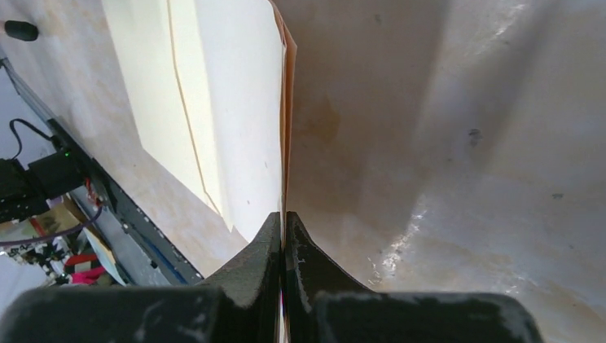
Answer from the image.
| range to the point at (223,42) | 156 mm |
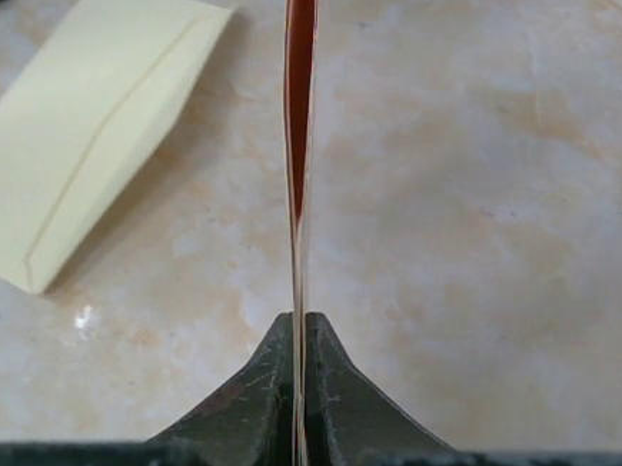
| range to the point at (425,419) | 283 mm |
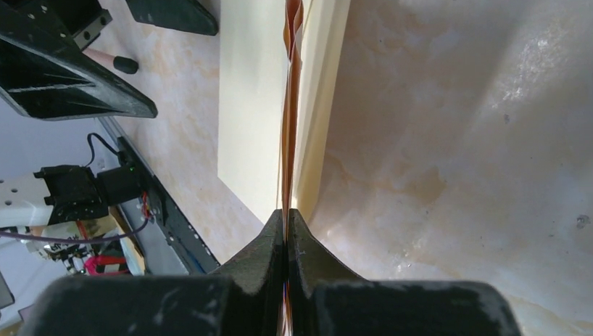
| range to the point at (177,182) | 438 mm |
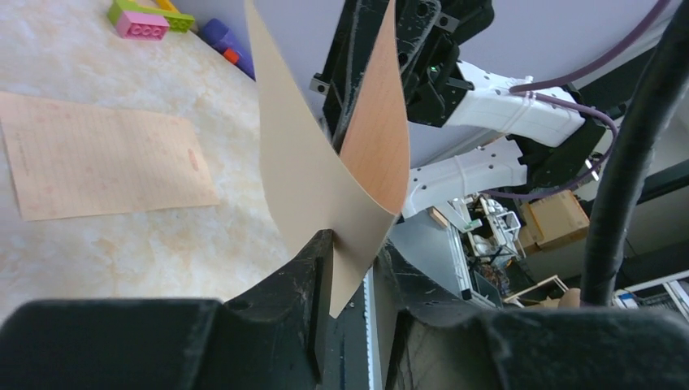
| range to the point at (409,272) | 96 mm |
